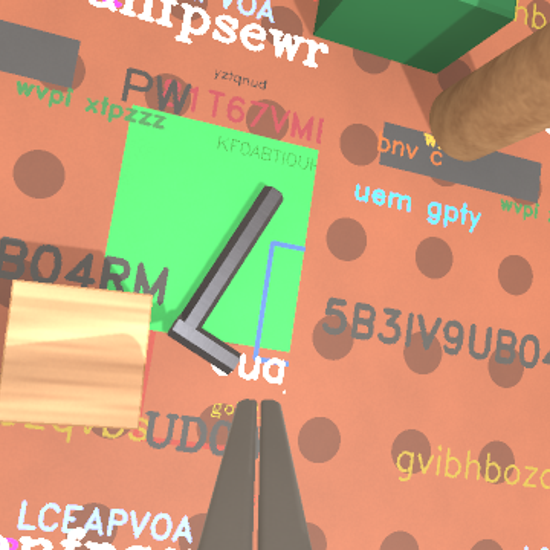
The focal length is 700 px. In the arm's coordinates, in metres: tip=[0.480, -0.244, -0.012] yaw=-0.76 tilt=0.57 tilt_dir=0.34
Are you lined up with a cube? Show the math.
Cube: pixel (74, 356)
Going straight down, the gripper lands at: (209, 390)
Gap right in the image ≈ -0.041 m
Gap up in the image ≈ 0.011 m
Image right, in the arm's axes = (cos(yaw), sin(yaw)) = (cos(-0.76), sin(-0.76)) = (0.725, -0.689)
Image up, in the arm's axes = (-sin(yaw), cos(yaw)) = (0.689, 0.725)
Move = gap right · image right + gap up · image up = -0.041 · (0.725, -0.689) + 0.011 · (0.689, 0.725) = (-0.022, 0.036) m
Goal = tip + move = (0.480, -0.244) + (-0.022, 0.036) = (0.458, -0.208) m
Distance to move = √((-0.022)² + 0.036²) = 0.042 m
Lined up (within 0.02 m)? 0.042 ≥ 0.02, so no
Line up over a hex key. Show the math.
Hex key: pixel (220, 281)
Going straight down, the gripper lands at: (209, 390)
Gap right in the image ≈ 0.002 m
Gap up in the image ≈ 0.033 m
Image right, in the arm's axes = (cos(yaw), sin(yaw)) = (cos(-0.76), sin(-0.76)) = (0.725, -0.689)
Image up, in the arm's axes = (-sin(yaw), cos(yaw)) = (0.689, 0.725)
Move = gap right · image right + gap up · image up = 0.002 · (0.725, -0.689) + 0.033 · (0.689, 0.725) = (0.024, 0.023) m
Goal = tip + move = (0.480, -0.244) + (0.024, 0.023) = (0.504, -0.221) m
Distance to move = √(0.024² + 0.023²) = 0.033 m
Lined up already (within 0.02 m)? 0.033 ≥ 0.02, so no
